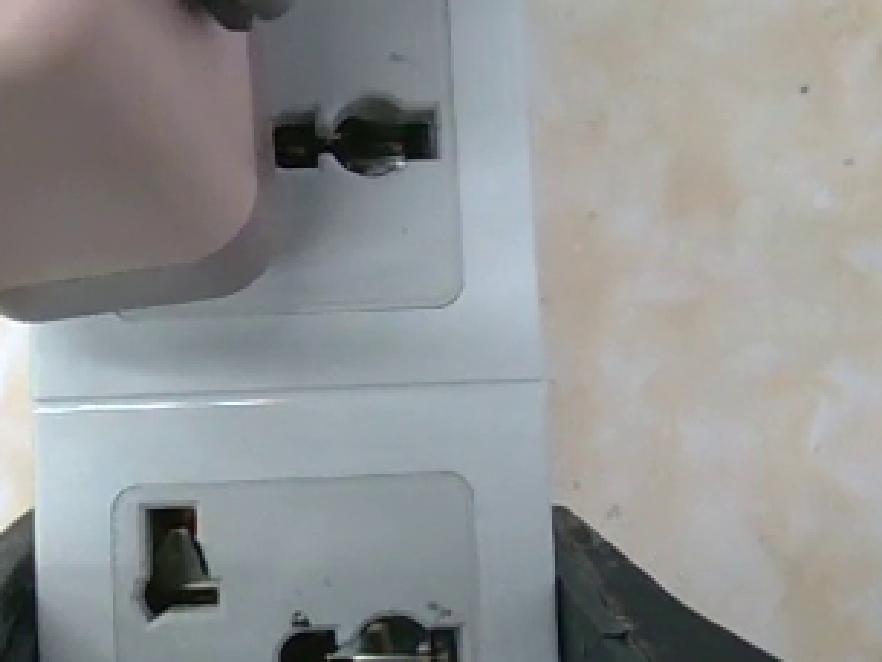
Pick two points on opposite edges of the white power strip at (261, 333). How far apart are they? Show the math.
Physical size ~ 4.7 cm
Opposite edges: (36, 341), (536, 324)
Size in the image = sqrt((536 - 36)**2 + (341 - 324)**2) = 500 px
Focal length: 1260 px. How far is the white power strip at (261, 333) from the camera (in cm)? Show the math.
Distance = focal length * physical size / size in the image = 1260 * 4.7 / 500 = 11.8 cm
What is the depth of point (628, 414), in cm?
24.2
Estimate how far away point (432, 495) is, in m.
0.116
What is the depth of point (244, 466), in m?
0.116
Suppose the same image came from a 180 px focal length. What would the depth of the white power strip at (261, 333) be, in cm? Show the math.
Distance = focal length * physical size / size in the image = 180 * 4.7 / 500 = 1.7 cm
